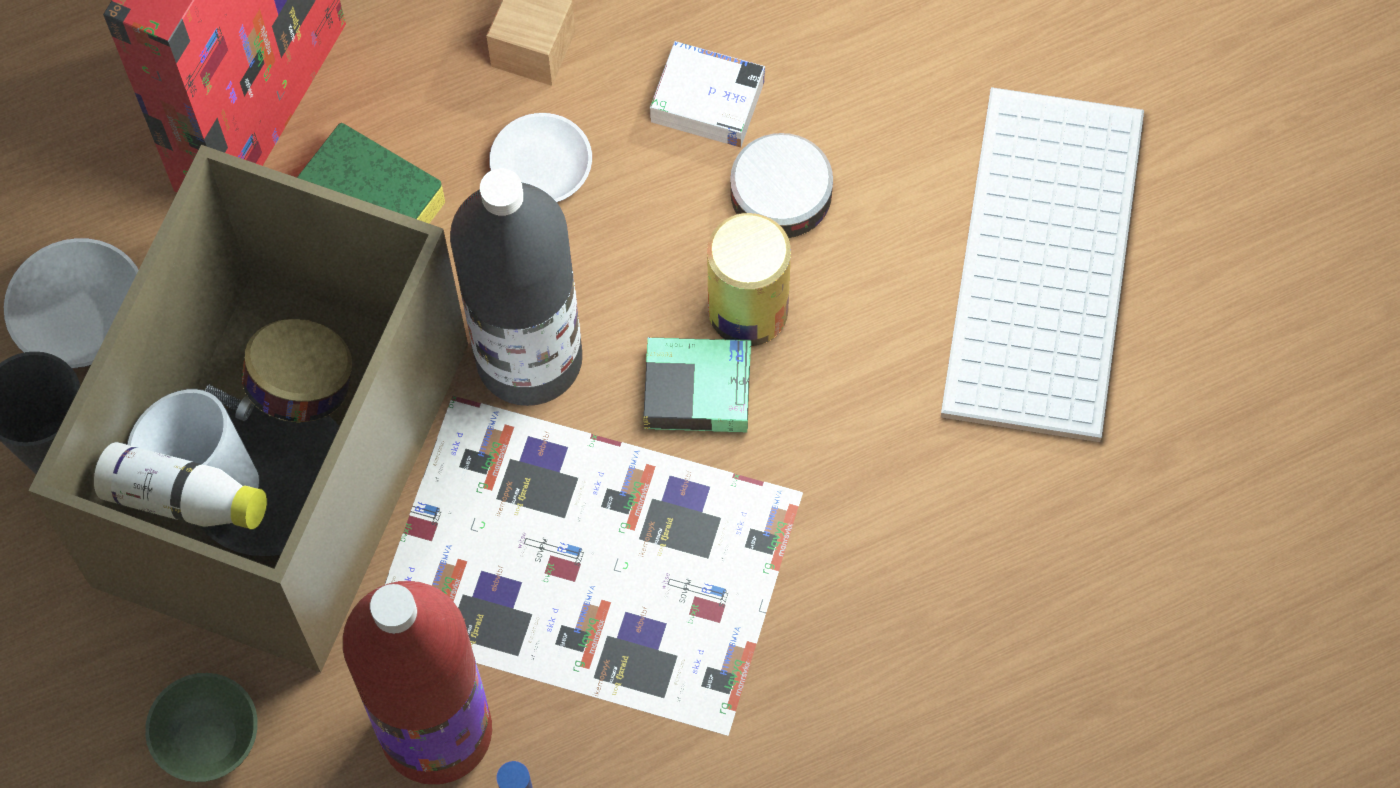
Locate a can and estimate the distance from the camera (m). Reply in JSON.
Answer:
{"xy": [783, 182], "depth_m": 2.392}

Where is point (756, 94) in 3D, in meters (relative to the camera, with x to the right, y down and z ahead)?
(0.048, -0.253, 2.441)

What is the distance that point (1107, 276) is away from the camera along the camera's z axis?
238.0cm

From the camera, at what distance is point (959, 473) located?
7.646 feet

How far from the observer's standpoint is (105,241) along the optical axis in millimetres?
2417

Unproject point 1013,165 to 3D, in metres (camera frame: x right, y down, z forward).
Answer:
(0.262, -0.191, 2.419)

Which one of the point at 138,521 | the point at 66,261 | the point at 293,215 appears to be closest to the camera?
the point at 138,521

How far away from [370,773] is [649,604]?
0.836 ft

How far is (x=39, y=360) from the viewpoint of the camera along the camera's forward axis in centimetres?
226.3

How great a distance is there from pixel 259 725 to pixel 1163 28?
963 millimetres

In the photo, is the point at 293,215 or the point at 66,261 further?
the point at 66,261

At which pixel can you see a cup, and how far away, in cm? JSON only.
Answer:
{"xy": [34, 403], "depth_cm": 231.7}

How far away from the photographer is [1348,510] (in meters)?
2.315

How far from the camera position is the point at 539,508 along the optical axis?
2.323 metres

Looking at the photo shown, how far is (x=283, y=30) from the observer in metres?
2.359

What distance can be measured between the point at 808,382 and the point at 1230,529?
14.12 inches

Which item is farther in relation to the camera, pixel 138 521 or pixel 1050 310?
pixel 1050 310

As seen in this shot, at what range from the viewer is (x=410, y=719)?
2.068 meters

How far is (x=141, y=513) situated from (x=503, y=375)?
0.312 metres
